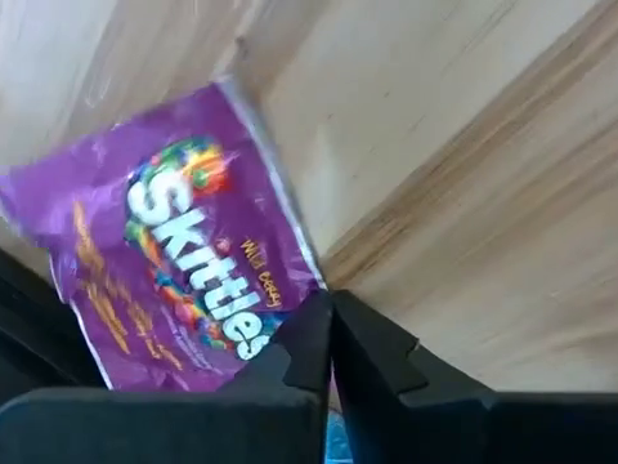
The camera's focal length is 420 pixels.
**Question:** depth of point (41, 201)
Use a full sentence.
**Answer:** Seen from the camera, point (41, 201) lies at a depth of 10.9 centimetres.

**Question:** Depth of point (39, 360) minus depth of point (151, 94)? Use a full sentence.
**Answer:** From the viewpoint, point (39, 360) is farther than point (151, 94) by approximately 4.5 centimetres.

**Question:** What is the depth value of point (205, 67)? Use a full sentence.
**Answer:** The range from the camera to point (205, 67) is 8.3 centimetres.

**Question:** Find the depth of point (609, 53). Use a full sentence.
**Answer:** Point (609, 53) is at a depth of 6.5 centimetres.

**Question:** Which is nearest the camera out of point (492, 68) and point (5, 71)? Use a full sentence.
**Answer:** Comparing how far point (492, 68) and point (5, 71) are from the camera, the nearer is point (492, 68).

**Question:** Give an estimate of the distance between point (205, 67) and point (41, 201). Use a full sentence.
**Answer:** The estimated distance from point (41, 201) to point (205, 67) is 6.2 centimetres.

